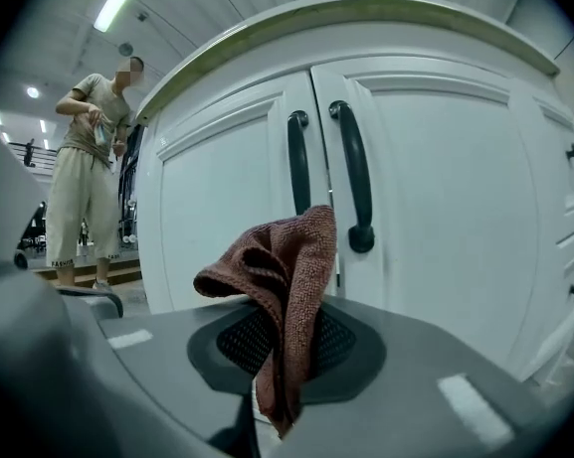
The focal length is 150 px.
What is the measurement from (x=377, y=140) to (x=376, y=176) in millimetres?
31

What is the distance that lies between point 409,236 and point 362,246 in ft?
0.126

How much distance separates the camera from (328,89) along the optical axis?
4.08 inches

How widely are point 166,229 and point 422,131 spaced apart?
0.322 m

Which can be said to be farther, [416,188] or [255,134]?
[255,134]

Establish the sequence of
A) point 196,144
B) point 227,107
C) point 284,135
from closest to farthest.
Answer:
point 284,135, point 227,107, point 196,144

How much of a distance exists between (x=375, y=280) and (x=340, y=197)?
0.228 feet

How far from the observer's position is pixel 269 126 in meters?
0.130

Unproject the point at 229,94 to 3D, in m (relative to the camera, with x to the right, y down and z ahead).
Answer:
(-0.075, -0.167, 0.142)

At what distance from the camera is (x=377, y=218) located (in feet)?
0.323

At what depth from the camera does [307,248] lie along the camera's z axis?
0.269ft

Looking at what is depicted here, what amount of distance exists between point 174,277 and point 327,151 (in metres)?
0.253

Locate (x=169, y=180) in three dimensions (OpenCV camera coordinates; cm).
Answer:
(-17.7, -7.0, 18.8)

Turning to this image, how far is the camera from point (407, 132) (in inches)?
3.46

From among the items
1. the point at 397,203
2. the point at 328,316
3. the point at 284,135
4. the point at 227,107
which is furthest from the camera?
the point at 227,107

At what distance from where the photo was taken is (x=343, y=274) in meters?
0.110

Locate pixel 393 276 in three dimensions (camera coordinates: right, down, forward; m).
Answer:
(0.080, 0.037, 0.097)

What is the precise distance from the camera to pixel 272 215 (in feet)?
0.436

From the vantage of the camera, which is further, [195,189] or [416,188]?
[195,189]

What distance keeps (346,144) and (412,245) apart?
0.088m

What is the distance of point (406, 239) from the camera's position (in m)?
0.094

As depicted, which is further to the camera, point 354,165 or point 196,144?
point 196,144

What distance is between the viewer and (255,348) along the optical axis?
7.6 centimetres
